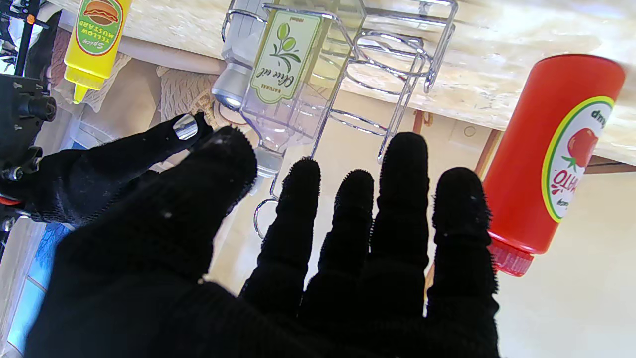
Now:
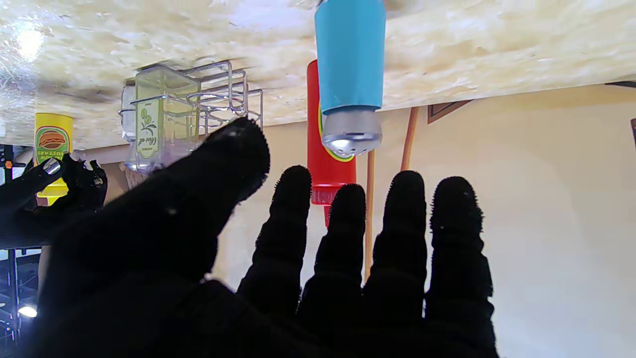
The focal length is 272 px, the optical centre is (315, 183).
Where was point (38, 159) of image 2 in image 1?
[78, 31]
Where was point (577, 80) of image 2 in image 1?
out of view
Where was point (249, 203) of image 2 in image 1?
hidden
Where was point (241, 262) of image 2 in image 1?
hidden
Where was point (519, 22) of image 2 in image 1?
out of view
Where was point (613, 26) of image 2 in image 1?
out of view
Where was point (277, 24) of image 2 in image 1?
out of view
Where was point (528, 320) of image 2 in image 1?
out of view
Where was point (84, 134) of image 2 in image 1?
[134, 18]
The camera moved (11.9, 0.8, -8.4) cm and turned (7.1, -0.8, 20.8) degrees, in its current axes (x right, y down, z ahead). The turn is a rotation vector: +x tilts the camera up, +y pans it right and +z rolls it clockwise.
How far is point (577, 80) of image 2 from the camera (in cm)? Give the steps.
Same point in image 1: out of view, so can't triangulate
Depth by eye ≈ 29.6 cm
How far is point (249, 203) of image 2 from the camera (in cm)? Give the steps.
Same point in image 1: hidden, so can't triangulate
Depth by eye ≈ 54.4 cm
